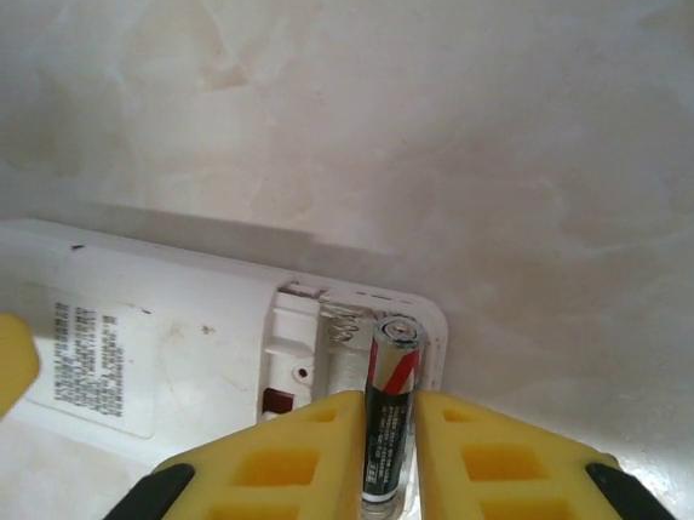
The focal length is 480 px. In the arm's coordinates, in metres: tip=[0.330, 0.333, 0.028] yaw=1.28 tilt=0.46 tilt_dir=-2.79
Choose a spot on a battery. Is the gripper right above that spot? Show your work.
Battery: at (393, 381)
Spot straight below the gripper: (391, 414)
Offset right in the image ≈ 0.001 m
Offset up in the image ≈ 0.008 m
Image right, in the arm's axes = (cos(yaw), sin(yaw)) = (cos(1.28), sin(1.28)) = (0.287, 0.958)
Image up, in the arm's axes = (-sin(yaw), cos(yaw)) = (-0.958, 0.287)
Move = offset right × image right + offset up × image up = 0.001 × (0.287, 0.958) + 0.008 × (-0.958, 0.287) = (-0.007, 0.003) m
Target = tip + move = (0.330, 0.333) + (-0.007, 0.003) = (0.323, 0.336) m
Length of the move = √((-0.007)² + 0.003²) = 0.008 m
Lined up (within 0.02 m)? 0.008 < 0.02, so yes
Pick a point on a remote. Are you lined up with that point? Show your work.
Remote: at (158, 326)
Spot straight below the gripper: (391, 414)
Offset right in the image ≈ -0.055 m
Offset up in the image ≈ 0.013 m
Image right, in the arm's axes = (cos(yaw), sin(yaw)) = (cos(1.28), sin(1.28)) = (0.287, 0.958)
Image up, in the arm's axes = (-sin(yaw), cos(yaw)) = (-0.958, 0.287)
Move = offset right × image right + offset up × image up = -0.055 × (0.287, 0.958) + 0.013 × (-0.958, 0.287) = (-0.028, -0.049) m
Target = tip + move = (0.330, 0.333) + (-0.028, -0.049) = (0.302, 0.284) m
Length of the move = √((-0.028)² + (-0.049)²) = 0.056 m
Lined up (within 0.02 m)? 0.056 ≥ 0.02, so no
